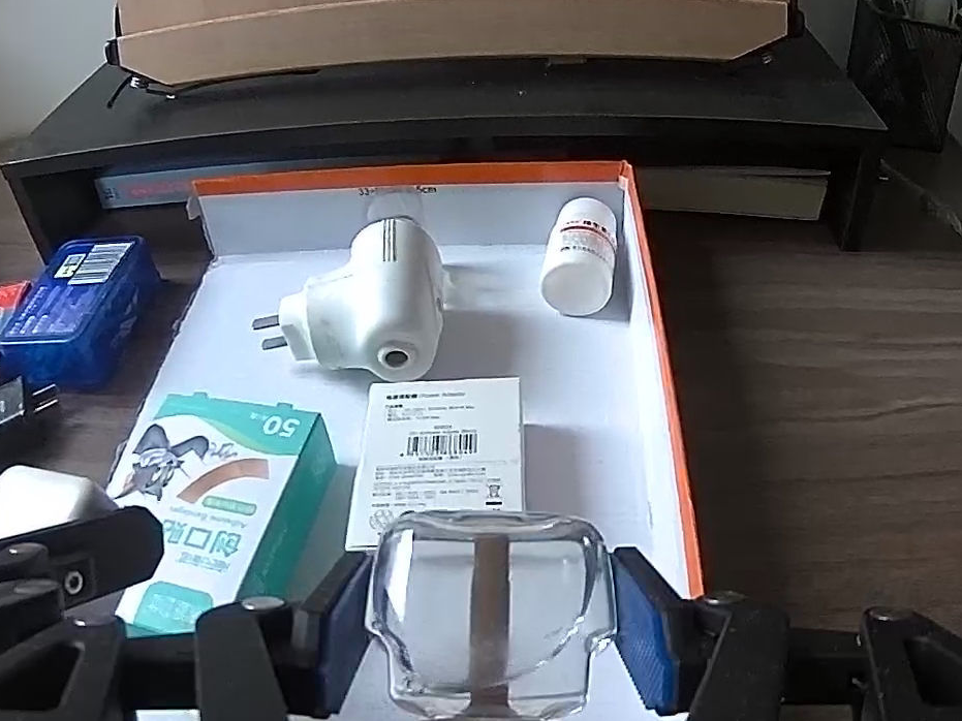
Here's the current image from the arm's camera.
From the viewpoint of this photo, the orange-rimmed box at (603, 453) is 29.8 centimetres away.
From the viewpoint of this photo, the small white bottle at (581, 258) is 33.5 centimetres away.
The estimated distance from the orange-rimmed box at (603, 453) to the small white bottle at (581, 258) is 9.0 centimetres.
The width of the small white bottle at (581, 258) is 3.1 centimetres.
